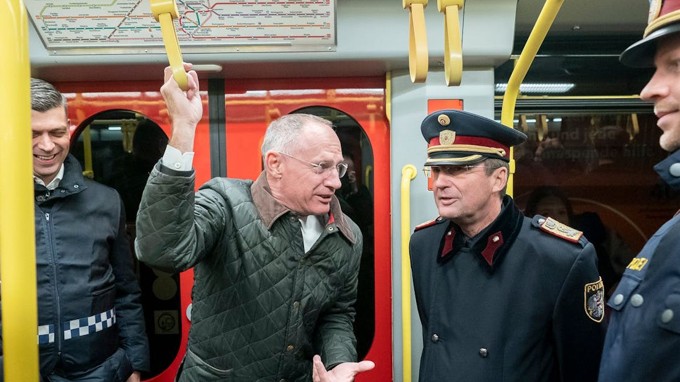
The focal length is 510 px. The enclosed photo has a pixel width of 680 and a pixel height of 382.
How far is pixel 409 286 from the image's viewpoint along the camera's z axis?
2.40m

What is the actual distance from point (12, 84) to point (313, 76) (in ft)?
6.59

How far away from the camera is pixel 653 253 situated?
3.45ft

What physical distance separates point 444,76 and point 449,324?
125 centimetres

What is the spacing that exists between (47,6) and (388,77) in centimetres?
152

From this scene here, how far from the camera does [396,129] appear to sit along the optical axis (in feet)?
8.22

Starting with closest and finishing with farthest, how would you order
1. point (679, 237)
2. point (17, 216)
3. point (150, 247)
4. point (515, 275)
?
point (17, 216) → point (679, 237) → point (150, 247) → point (515, 275)

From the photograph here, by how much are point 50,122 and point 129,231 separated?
896 millimetres

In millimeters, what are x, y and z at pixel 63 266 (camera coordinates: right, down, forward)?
(-1042, 285, 1928)

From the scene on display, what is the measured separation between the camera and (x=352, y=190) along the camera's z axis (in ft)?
8.71

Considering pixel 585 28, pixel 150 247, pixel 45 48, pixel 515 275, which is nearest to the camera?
pixel 150 247

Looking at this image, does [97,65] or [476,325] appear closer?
[476,325]

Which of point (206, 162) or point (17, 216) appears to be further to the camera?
point (206, 162)

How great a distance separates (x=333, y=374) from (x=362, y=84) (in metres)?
1.50

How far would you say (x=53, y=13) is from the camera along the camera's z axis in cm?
219

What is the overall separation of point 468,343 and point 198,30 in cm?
169

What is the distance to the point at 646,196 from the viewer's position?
3.03 meters

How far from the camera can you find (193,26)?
7.33ft

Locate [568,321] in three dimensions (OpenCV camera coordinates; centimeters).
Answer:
(72, 42, 162)

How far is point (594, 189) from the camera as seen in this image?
9.81 ft

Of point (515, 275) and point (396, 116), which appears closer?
point (515, 275)

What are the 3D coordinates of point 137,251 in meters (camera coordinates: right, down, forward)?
(-0.57, 0.17, 1.45)

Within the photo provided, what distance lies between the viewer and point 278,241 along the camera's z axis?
1.78 metres
